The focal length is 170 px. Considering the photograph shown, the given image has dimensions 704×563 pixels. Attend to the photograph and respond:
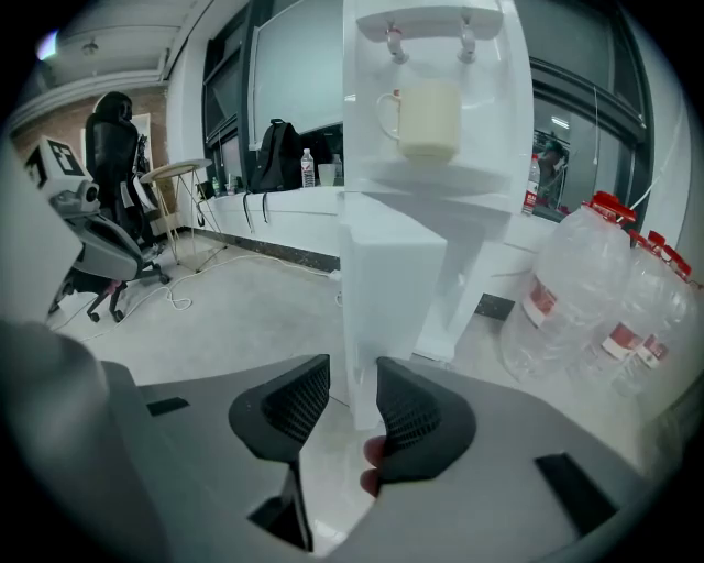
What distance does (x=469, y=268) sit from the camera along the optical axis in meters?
0.305

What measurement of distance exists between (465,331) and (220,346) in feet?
2.663

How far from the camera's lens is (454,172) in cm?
18.0

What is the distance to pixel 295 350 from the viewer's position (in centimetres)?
44.6

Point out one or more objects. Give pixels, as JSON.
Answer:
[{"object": "white plastic water dispenser", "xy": [428, 165]}, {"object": "cream cup", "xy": [426, 120]}]

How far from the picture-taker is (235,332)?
1.584 ft

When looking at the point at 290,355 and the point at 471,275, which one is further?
the point at 290,355

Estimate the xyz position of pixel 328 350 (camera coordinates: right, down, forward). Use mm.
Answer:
(-72, 215, 448)

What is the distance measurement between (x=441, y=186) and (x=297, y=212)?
67.9cm

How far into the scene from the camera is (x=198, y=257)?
102.3 centimetres

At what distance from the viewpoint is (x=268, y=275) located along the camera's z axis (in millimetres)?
800

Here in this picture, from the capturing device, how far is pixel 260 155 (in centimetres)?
86.7

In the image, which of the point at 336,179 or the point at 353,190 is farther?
the point at 336,179

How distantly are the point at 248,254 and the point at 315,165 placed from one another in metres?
0.746

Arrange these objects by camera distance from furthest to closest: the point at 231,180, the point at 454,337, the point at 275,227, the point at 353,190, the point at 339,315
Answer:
the point at 231,180
the point at 275,227
the point at 339,315
the point at 454,337
the point at 353,190

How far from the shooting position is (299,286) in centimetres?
71.9

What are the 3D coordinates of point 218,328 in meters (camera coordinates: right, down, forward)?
(-0.491, 0.194, 0.491)

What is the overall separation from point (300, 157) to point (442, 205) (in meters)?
0.996
